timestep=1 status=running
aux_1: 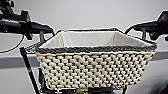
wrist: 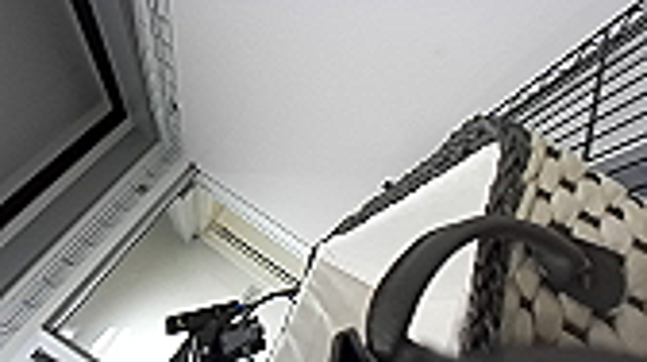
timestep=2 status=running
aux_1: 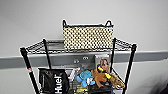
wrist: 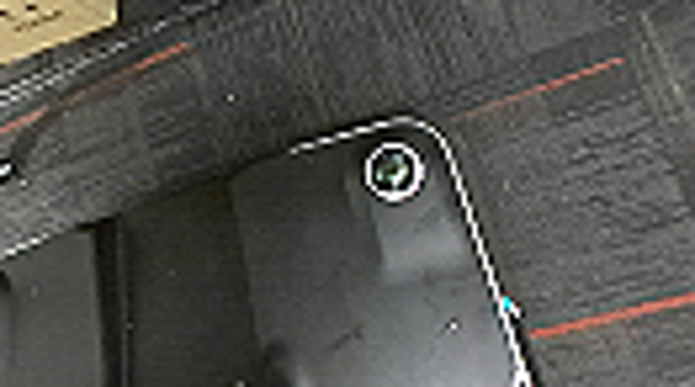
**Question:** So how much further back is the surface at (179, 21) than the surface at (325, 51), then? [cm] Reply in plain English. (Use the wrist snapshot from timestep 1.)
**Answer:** About 17.3 cm further away.

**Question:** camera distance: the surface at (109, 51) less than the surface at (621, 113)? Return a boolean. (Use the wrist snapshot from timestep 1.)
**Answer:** False

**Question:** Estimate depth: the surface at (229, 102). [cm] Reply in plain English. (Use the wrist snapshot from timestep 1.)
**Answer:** That's 106.9 cm.

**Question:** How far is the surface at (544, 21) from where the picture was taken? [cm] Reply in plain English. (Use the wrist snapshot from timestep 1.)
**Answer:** 48.3 cm from the camera.

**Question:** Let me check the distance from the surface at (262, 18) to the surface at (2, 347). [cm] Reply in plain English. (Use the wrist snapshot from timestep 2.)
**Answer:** I get 60.1 cm.

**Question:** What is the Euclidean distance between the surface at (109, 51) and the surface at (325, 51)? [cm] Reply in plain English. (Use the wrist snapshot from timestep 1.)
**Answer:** I'd say 86.9 cm.

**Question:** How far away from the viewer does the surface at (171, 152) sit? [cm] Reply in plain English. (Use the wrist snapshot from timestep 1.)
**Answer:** Its depth is about 156.7 cm.

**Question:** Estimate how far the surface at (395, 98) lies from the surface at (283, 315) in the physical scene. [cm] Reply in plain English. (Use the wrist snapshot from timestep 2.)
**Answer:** ~40.5 cm

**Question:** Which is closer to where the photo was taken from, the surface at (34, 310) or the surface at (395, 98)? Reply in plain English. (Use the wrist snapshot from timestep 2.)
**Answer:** The surface at (34, 310), I think.

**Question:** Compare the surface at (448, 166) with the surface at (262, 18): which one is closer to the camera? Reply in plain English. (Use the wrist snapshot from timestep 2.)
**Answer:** Pretty sure it's the surface at (448, 166).

